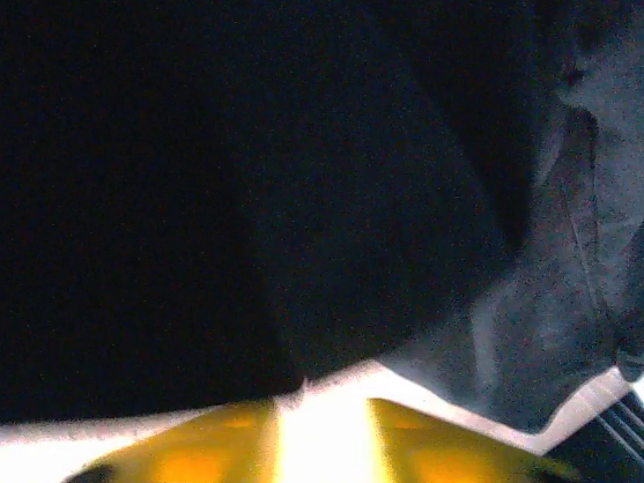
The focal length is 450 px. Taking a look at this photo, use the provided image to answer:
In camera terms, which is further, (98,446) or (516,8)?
(98,446)

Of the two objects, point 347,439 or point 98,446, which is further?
point 347,439

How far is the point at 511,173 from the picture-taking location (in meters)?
0.153

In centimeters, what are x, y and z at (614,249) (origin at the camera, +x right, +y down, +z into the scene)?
(15.4, 0.4, 23.7)

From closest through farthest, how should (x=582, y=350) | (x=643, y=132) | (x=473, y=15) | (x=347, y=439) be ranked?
(x=473, y=15)
(x=643, y=132)
(x=347, y=439)
(x=582, y=350)

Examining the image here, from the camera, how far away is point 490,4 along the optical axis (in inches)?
4.35

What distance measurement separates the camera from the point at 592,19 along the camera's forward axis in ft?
0.429

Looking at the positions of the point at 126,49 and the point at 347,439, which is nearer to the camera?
the point at 126,49

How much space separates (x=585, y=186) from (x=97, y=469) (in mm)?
197

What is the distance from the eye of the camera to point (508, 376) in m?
0.264

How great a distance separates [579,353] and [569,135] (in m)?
0.213

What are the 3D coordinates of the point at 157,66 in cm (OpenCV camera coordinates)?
(-3.1, -3.3, 8.5)

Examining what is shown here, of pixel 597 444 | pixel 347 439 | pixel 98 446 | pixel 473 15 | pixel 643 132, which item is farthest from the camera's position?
pixel 597 444

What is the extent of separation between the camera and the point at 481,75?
12.3 centimetres

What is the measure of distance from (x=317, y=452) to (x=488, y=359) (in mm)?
104

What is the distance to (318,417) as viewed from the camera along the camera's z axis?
0.701 ft

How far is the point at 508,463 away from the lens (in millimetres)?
64

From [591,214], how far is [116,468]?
0.696 ft

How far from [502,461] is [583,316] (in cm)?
25.8

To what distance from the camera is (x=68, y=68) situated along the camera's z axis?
0.252ft

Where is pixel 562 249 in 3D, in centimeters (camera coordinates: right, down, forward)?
(11.3, 0.4, 21.2)

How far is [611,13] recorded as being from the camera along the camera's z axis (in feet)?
0.434

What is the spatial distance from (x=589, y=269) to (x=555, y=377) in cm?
11.5
